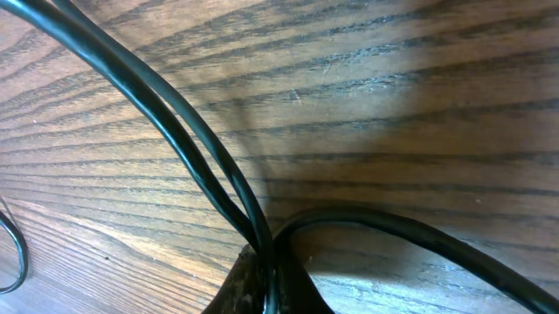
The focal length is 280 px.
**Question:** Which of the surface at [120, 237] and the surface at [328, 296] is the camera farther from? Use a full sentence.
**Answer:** Comparing how far the surface at [120, 237] and the surface at [328, 296] are from the camera, the farther is the surface at [120, 237].

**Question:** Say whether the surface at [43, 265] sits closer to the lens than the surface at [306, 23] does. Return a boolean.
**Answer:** False

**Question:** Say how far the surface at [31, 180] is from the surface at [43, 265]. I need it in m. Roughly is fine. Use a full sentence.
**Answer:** The real-world distance between the surface at [31, 180] and the surface at [43, 265] is approximately 0.09 m.

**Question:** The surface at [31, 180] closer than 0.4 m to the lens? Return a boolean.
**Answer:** True

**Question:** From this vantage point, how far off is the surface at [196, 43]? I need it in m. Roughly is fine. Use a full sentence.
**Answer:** From the lens, the surface at [196, 43] is about 0.08 m away.

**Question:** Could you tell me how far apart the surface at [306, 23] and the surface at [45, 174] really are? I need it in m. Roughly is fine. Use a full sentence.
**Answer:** The straight-line distance between the surface at [306, 23] and the surface at [45, 174] is 0.16 m.

